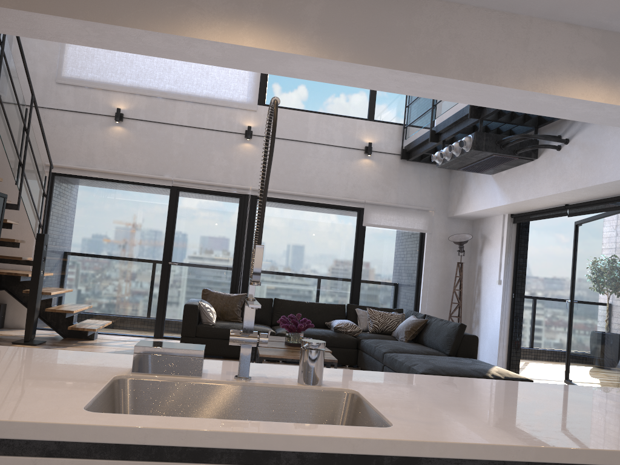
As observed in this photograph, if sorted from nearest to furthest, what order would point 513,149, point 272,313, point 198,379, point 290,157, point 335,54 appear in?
1. point 198,379
2. point 335,54
3. point 513,149
4. point 272,313
5. point 290,157

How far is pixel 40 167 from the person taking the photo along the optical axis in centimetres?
587

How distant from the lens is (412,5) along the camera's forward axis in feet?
9.95

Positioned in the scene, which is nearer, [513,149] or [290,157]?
[513,149]

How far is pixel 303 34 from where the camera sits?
9.60 feet

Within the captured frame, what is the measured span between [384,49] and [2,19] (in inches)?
80.7

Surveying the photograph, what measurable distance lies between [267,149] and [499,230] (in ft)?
19.7

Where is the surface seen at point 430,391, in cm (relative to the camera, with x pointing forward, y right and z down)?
(171, 38, 48)

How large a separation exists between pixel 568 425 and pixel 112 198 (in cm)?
669

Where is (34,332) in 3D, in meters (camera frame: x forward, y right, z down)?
(5.87, -3.01, 1.00)

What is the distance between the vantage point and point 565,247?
136ft

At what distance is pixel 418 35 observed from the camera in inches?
119

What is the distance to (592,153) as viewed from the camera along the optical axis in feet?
15.7

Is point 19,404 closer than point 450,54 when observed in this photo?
Yes

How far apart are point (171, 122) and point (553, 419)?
663 centimetres

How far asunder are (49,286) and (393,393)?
647 cm

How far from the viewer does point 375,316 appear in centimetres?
672

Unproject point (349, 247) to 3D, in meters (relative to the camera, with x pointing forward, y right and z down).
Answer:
(7.64, 0.56, 0.10)

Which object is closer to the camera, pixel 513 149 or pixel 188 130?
pixel 513 149

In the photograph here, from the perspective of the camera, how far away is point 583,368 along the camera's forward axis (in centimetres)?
624

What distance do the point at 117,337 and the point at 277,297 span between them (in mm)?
2139

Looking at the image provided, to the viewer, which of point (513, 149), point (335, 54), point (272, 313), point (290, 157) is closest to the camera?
point (335, 54)

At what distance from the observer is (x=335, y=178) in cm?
757
